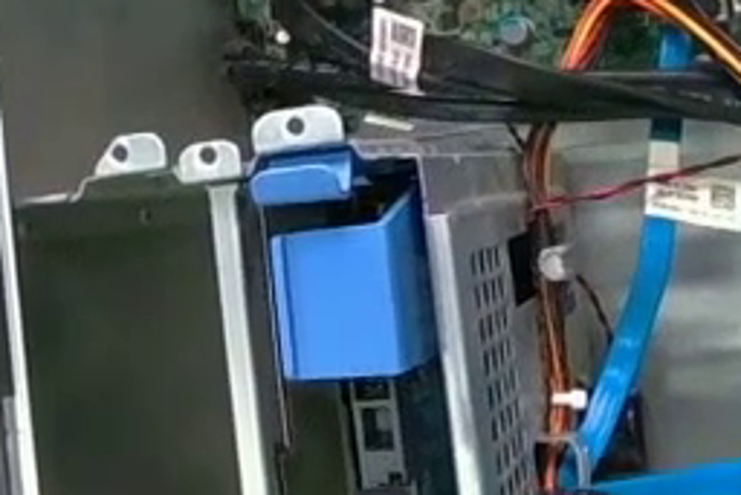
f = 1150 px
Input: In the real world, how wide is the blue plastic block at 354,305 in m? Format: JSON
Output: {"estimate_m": 0.026}
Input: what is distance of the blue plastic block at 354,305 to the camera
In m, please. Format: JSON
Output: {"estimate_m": 0.200}
